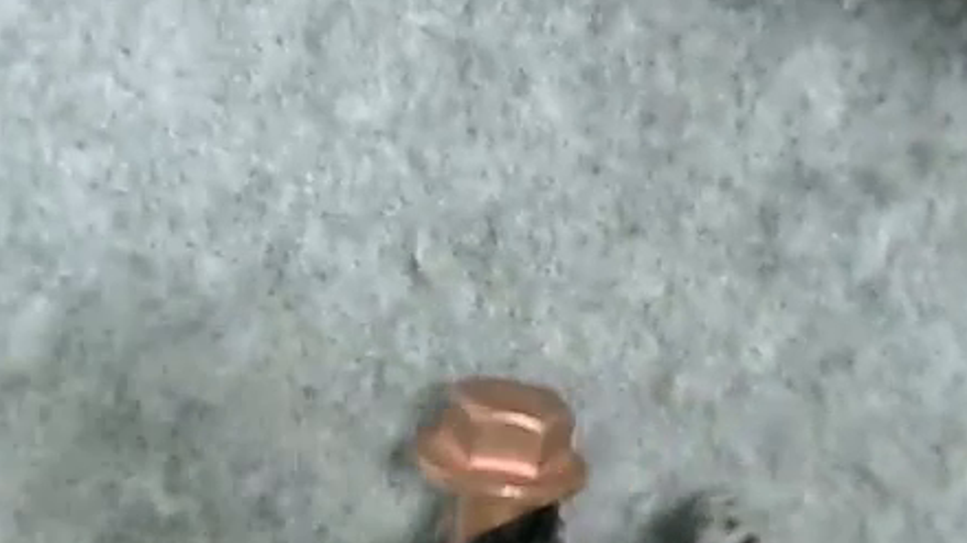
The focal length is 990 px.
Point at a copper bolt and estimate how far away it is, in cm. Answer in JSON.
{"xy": [502, 445], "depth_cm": 10.6}
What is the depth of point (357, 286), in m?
0.114
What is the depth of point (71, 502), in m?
0.128
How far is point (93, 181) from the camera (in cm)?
11.9
